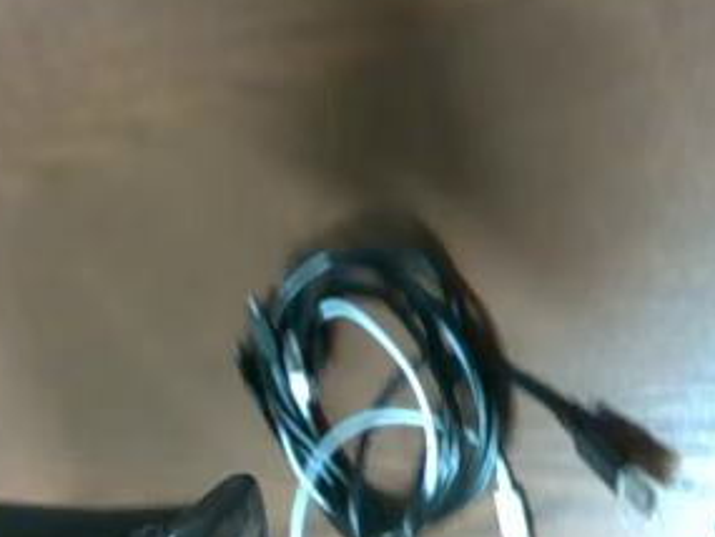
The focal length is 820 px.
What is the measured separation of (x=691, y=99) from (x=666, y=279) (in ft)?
0.188

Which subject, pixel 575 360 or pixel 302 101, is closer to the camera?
pixel 575 360

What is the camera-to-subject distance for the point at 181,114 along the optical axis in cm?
39.6

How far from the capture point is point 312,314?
347 millimetres

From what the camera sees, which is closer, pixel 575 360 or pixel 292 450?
pixel 575 360

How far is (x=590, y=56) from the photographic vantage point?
0.833 ft

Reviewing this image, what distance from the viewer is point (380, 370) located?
33.9cm

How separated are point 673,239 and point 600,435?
75 mm

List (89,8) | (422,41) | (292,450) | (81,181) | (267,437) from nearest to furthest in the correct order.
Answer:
(422,41)
(292,450)
(267,437)
(89,8)
(81,181)

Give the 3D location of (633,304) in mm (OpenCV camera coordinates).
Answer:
(91, 12, 259)

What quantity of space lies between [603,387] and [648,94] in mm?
100

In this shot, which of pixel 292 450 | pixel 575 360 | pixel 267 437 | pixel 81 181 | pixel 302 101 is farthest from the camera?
pixel 81 181

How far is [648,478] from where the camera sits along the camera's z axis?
0.869 ft

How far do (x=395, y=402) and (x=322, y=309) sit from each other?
0.049 metres

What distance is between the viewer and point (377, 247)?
1.076 feet

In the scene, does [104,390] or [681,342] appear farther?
[104,390]

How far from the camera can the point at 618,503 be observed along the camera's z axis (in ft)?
0.901

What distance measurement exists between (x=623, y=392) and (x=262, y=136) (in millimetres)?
189

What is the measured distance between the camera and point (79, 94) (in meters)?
0.449

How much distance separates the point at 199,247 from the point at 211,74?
82 millimetres

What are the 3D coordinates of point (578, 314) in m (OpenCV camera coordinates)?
(0.076, 0.016, 0.273)

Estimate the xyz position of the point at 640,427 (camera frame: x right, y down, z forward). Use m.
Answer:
(0.095, 0.054, 0.264)

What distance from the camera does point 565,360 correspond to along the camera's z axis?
11.00 inches
